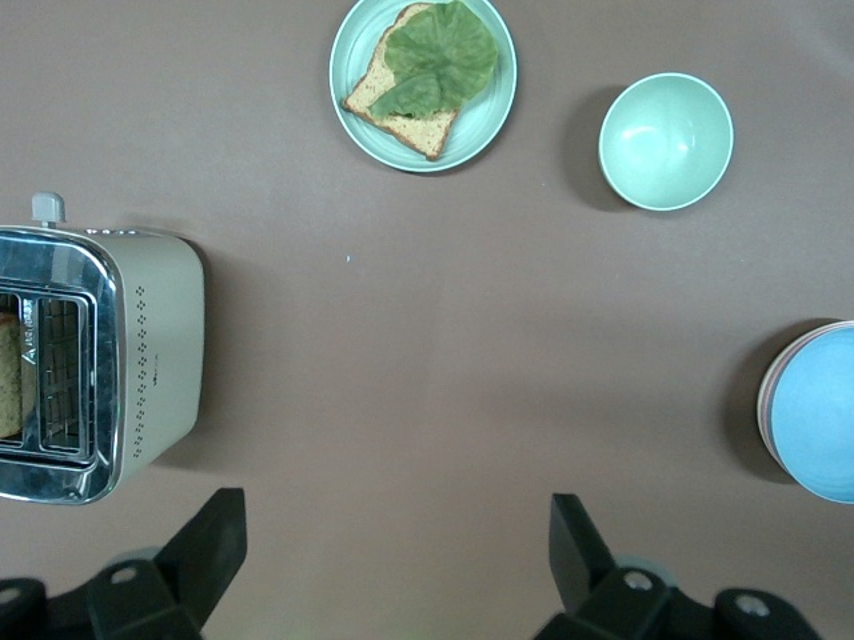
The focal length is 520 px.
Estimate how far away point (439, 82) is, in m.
0.539
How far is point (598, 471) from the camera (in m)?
0.636
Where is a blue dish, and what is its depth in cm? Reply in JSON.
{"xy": [819, 415], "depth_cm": 59.3}
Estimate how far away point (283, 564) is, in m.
0.670
